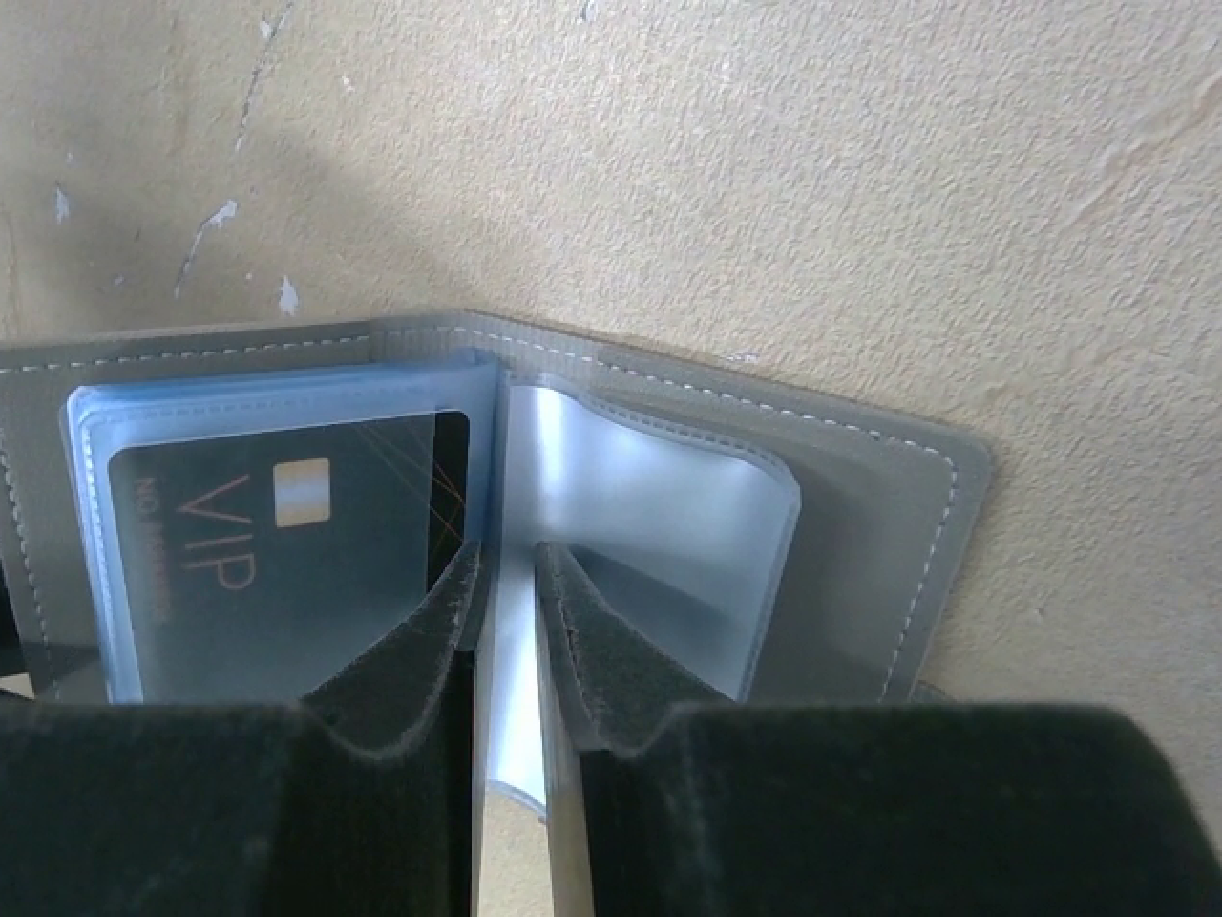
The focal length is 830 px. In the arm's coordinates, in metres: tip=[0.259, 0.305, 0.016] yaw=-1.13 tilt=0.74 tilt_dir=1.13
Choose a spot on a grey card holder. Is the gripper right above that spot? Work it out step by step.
Grey card holder: at (757, 505)
Going straight down, the gripper lands at: (518, 552)
Offset right in the image: about 0.043 m
Offset up in the image: about 0.018 m
Image right, in the arm's axes = (cos(yaw), sin(yaw)) = (cos(-1.13), sin(-1.13)) = (0.427, -0.904)
Image up, in the arm's axes = (-sin(yaw), cos(yaw)) = (0.904, 0.427)
Move = offset right * image right + offset up * image up = 0.043 * (0.427, -0.904) + 0.018 * (0.904, 0.427) = (0.035, -0.031) m
New position = tip + move = (0.259, 0.305) + (0.035, -0.031) = (0.294, 0.274) m
Length of the move = sqrt(0.035^2 + (-0.031)^2) = 0.047 m
Lined up (within 0.02 m)? 0.047 >= 0.02, so no
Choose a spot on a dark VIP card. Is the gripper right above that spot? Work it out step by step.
Dark VIP card: at (289, 526)
Going straight down, the gripper lands at: (518, 552)
Offset right in the image: about -0.019 m
Offset up in the image: about 0.014 m
Image right, in the arm's axes = (cos(yaw), sin(yaw)) = (cos(-1.13), sin(-1.13)) = (0.427, -0.904)
Image up, in the arm's axes = (-sin(yaw), cos(yaw)) = (0.904, 0.427)
Move = offset right * image right + offset up * image up = -0.019 * (0.427, -0.904) + 0.014 * (0.904, 0.427) = (0.005, 0.023) m
New position = tip + move = (0.259, 0.305) + (0.005, 0.023) = (0.264, 0.328) m
Length of the move = sqrt(0.005^2 + 0.023^2) = 0.024 m
Lined up (within 0.02 m)? 0.024 >= 0.02, so no
